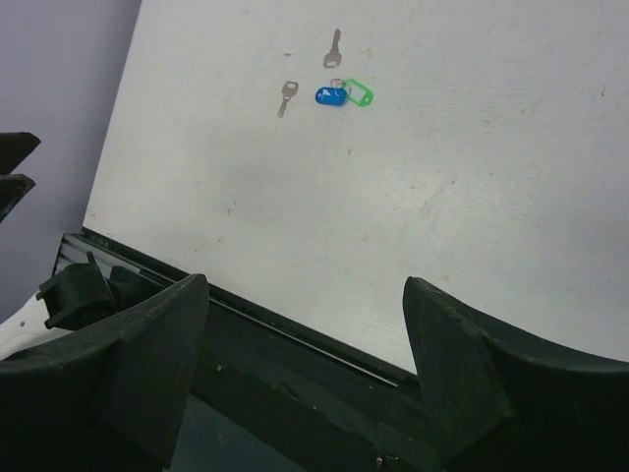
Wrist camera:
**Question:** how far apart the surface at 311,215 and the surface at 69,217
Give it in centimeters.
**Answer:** 56.4

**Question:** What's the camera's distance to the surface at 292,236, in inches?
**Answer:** 19.8

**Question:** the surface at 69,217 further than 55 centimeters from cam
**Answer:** Yes

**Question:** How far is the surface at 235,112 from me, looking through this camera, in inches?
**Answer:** 22.9

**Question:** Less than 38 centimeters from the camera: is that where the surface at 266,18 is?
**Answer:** No

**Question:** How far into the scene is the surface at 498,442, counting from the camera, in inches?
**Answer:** 3.0

